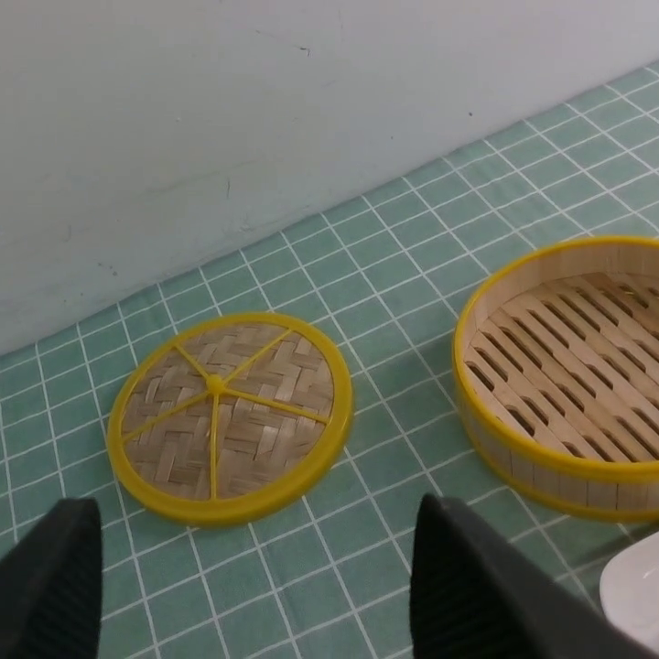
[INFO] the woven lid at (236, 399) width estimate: 22.2 cm
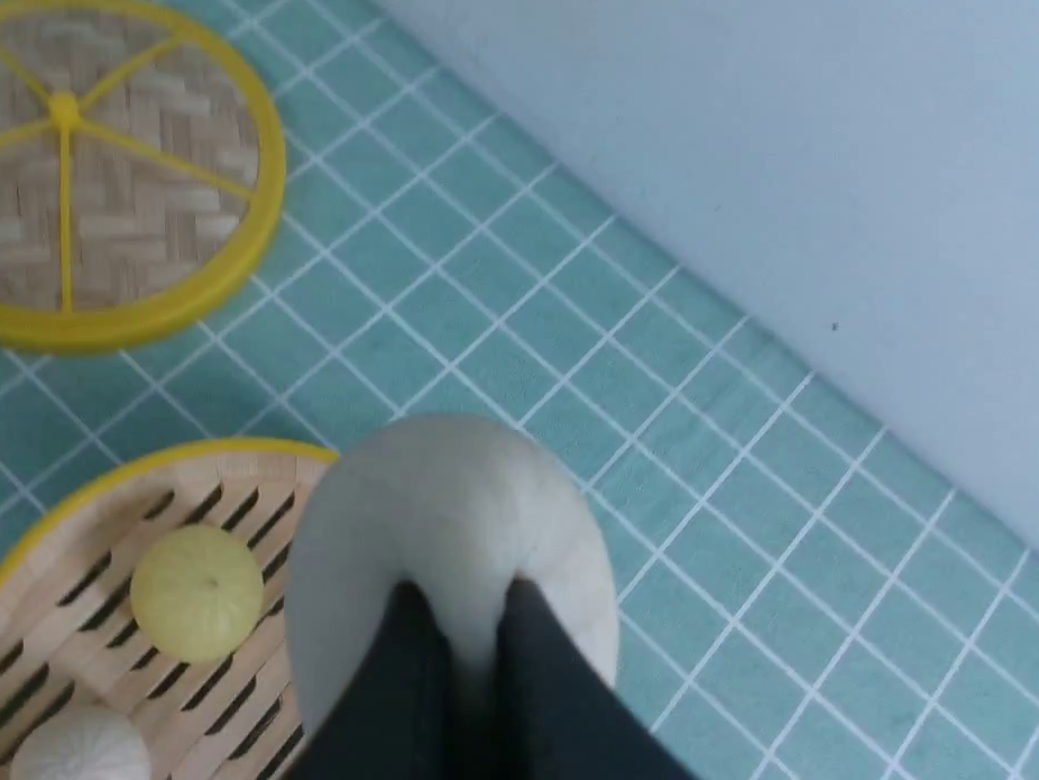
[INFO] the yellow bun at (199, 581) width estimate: 5.3 cm
